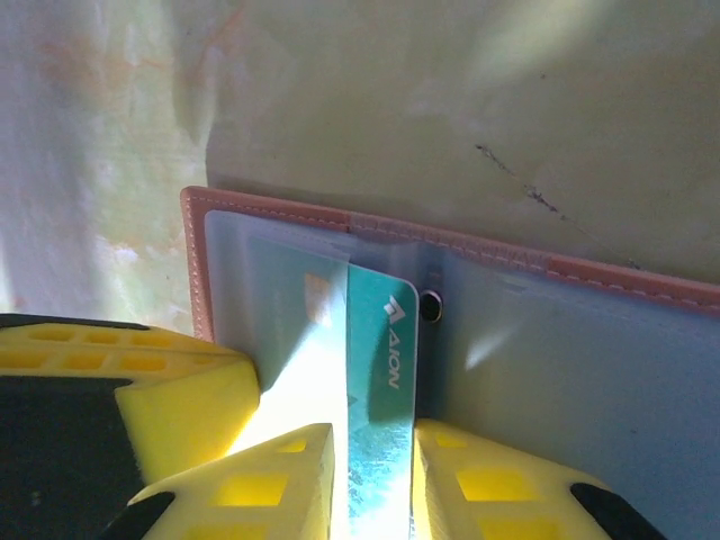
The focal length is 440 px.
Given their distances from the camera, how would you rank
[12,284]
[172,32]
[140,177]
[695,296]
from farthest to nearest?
1. [12,284]
2. [140,177]
3. [172,32]
4. [695,296]

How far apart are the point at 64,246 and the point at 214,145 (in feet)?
0.448

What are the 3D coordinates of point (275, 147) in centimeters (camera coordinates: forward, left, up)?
(10.8, 2.2, 3.0)

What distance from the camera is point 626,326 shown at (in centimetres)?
6.9

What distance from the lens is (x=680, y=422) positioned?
6.7 centimetres

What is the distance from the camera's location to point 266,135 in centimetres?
10.9

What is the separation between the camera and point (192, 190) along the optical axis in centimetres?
12.9

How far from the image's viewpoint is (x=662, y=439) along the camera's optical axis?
0.070 meters

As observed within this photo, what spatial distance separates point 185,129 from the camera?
0.128 meters

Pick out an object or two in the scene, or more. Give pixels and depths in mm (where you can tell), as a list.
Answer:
- teal credit card [388, 339]: 89 mm
- clear sleeve [270, 304]

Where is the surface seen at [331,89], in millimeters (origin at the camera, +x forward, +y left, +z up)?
(94, 7, 39)

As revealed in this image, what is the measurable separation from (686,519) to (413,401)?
4.8 cm

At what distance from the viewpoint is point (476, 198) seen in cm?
8.1

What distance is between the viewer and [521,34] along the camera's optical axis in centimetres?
6.9

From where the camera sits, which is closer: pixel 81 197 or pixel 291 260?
pixel 291 260

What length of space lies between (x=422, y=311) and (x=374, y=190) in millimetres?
27

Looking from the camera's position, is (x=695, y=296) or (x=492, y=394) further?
(x=492, y=394)
